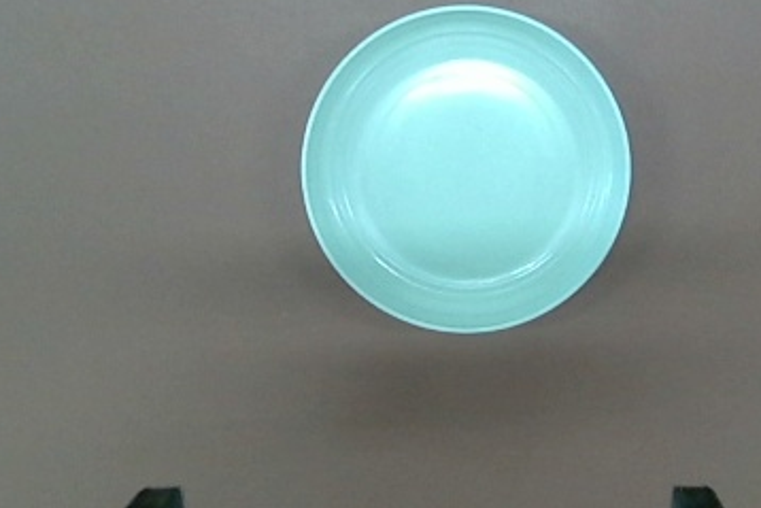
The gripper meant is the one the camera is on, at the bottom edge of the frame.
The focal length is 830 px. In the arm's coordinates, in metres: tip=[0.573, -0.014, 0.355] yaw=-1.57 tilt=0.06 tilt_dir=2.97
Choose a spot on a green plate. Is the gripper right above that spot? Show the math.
Green plate: pixel (468, 162)
Where the gripper would land: (472, 208)
Error right in the image ≈ -0.002 m
Error up in the image ≈ 0.029 m
Image right, in the arm's axes = (cos(yaw), sin(yaw)) = (cos(-1.57), sin(-1.57)) = (0.001, -1.000)
Image up, in the arm's axes = (-sin(yaw), cos(yaw)) = (1.000, 0.001)
Move = error right · image right + error up · image up = -0.002 · (0.001, -1.000) + 0.029 · (1.000, 0.001) = (0.029, 0.002) m
Goal = tip + move = (0.573, -0.014) + (0.029, 0.002) = (0.602, -0.012) m
Length of the move = √(0.029² + 0.002²) = 0.029 m
Lined up (within 0.02 m)? 0.029 ≥ 0.02, so no
